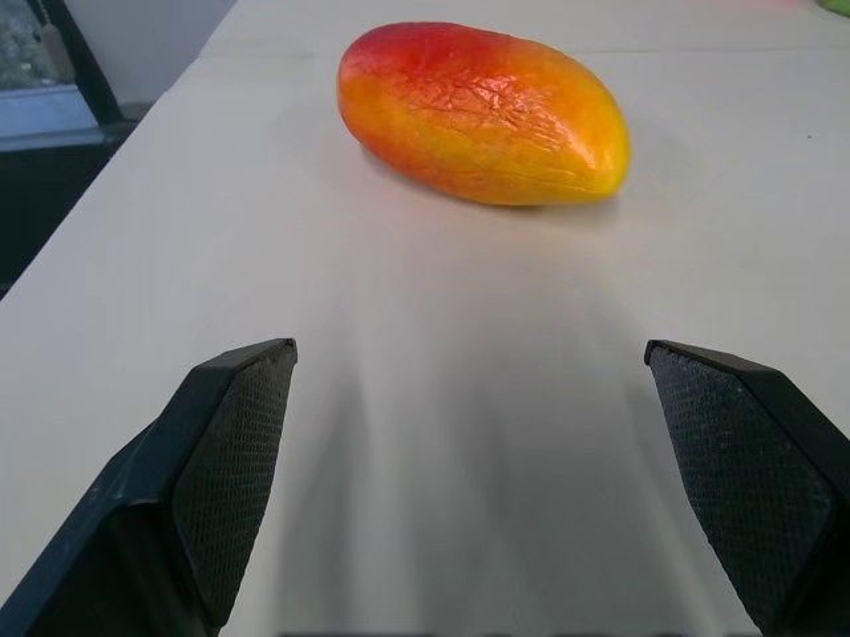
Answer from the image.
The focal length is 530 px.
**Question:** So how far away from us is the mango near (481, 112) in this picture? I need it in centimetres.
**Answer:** In this image, the depth of the mango near (481, 112) is roughly 15.9cm.

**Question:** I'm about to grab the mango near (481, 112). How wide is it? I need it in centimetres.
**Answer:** Measured across, the mango near (481, 112) comes to 5.3cm.

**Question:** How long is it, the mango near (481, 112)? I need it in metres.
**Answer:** Measured along its longest side, the mango near (481, 112) is about 0.101m.

